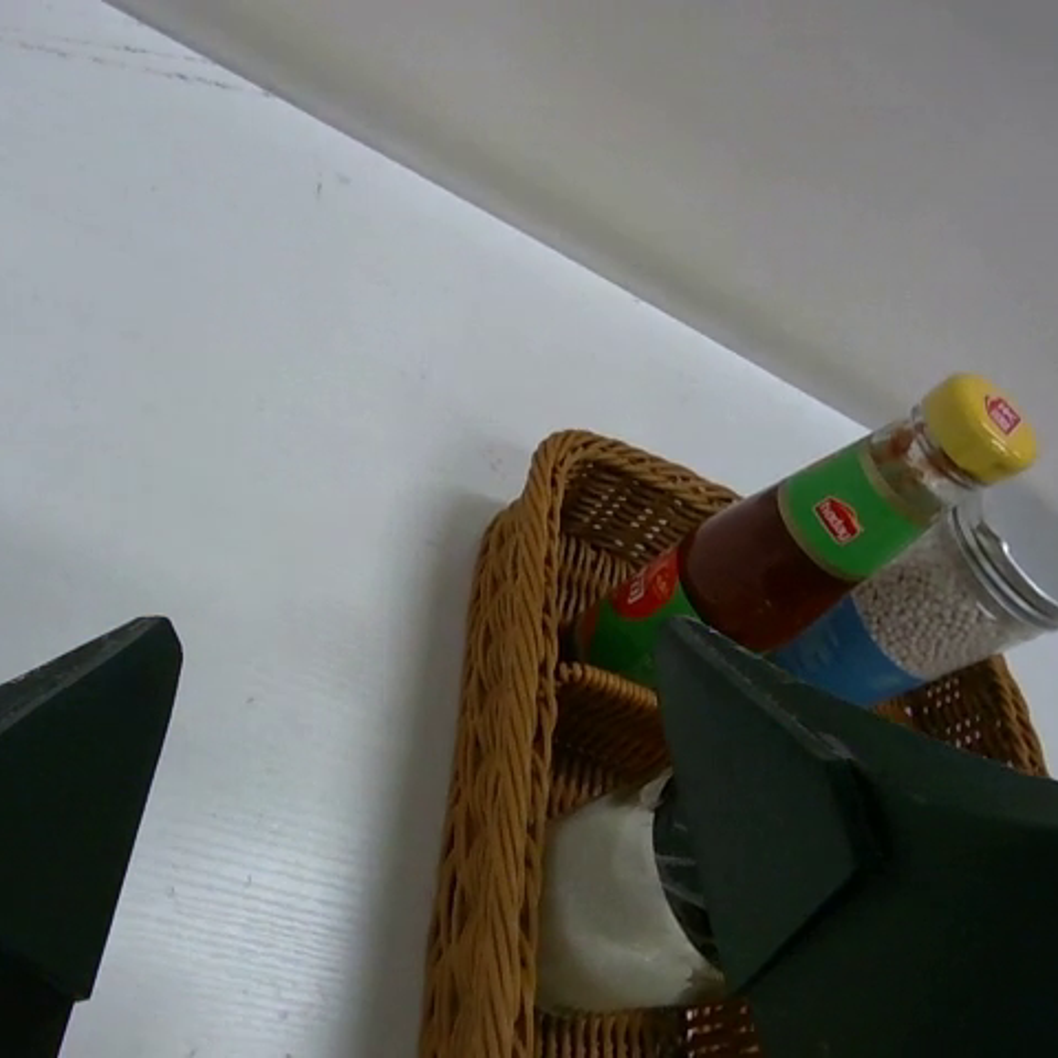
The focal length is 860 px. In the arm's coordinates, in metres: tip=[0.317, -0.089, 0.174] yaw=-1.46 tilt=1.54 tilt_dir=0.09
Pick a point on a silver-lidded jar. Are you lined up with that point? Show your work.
Silver-lidded jar: pixel (995, 578)
Spot straight below the gripper: (168, 875)
Gap right in the picture ≈ 0.226 m
Gap up in the picture ≈ 0.091 m
Picture right, in the arm's axes = (cos(yaw), sin(yaw)) = (cos(-1.46), sin(-1.46)) = (0.111, -0.994)
Picture up, in the arm's axes = (-sin(yaw), cos(yaw)) = (0.994, 0.111)
Move = gap right × picture right + gap up × picture up = 0.226 × (0.111, -0.994) + 0.091 × (0.994, 0.111) = (0.116, -0.215) m
Target = tip + move = (0.317, -0.089) + (0.116, -0.215) = (0.433, -0.304) m
Distance to move = √(0.116² + (-0.215)²) = 0.244 m
Lined up (within 0.02 m)? 0.244 ≥ 0.02, so no
